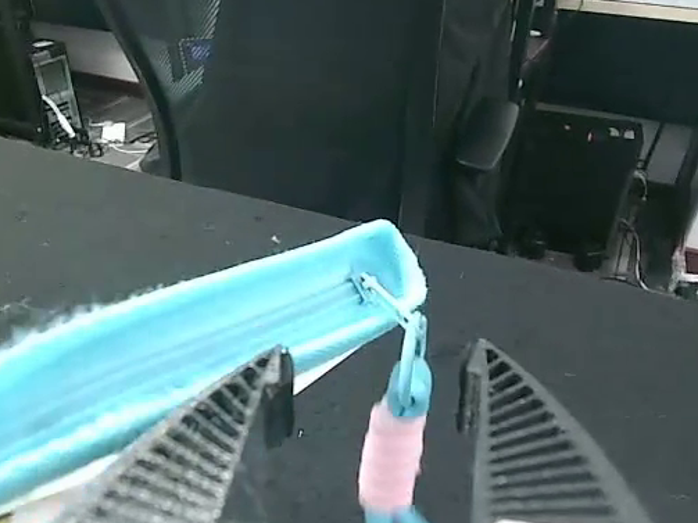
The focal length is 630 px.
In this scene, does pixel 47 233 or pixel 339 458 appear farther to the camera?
pixel 47 233

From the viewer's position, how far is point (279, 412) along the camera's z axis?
118 millimetres

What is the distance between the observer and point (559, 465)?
9.8 cm

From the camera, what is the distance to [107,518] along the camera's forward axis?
0.275 feet

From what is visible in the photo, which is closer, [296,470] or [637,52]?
[296,470]

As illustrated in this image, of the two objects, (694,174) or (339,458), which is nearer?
(339,458)

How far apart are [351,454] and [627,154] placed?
3.851 feet

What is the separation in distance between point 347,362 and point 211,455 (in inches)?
10.33

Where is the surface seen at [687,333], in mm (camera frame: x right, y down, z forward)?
(197, 42, 372)

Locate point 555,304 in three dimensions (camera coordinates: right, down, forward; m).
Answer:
(0.128, 0.027, 0.393)

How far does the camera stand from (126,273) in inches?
16.56

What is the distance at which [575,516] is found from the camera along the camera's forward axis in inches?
3.58

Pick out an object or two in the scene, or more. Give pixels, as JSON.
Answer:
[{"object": "slider", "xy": [368, 292]}]

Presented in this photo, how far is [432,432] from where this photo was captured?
0.321 meters

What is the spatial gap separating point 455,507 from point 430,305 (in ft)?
0.439

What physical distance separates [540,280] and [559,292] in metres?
0.015

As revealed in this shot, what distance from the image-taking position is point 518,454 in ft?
0.330

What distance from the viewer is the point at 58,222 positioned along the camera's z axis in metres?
0.469
